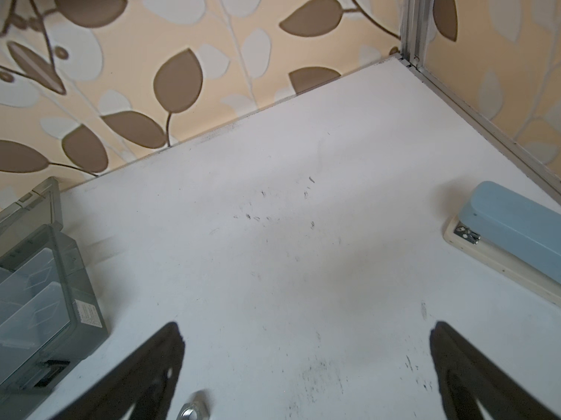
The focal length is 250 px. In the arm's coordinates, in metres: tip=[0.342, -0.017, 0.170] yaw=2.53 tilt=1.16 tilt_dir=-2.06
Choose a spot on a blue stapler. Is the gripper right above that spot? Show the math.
Blue stapler: at (560, 254)
Going straight down, the gripper lands at: (351, 381)
Offset right in the picture: about 0.164 m
Offset up in the picture: about 0.065 m
Picture right, in the arm's axes = (cos(yaw), sin(yaw)) = (cos(2.53), sin(2.53)) = (-0.819, 0.574)
Picture up, in the arm's axes = (-sin(yaw), cos(yaw)) = (-0.574, -0.819)
Move = offset right * picture right + offset up * picture up = 0.164 * (-0.819, 0.574) + 0.065 * (-0.574, -0.819) = (-0.172, 0.041) m
Goal = tip + move = (0.342, -0.017) + (-0.172, 0.041) = (0.170, 0.024) m
Length of the move = sqrt((-0.172)^2 + 0.041^2) = 0.177 m
Lined up (within 0.02 m)? 0.177 >= 0.02, so no
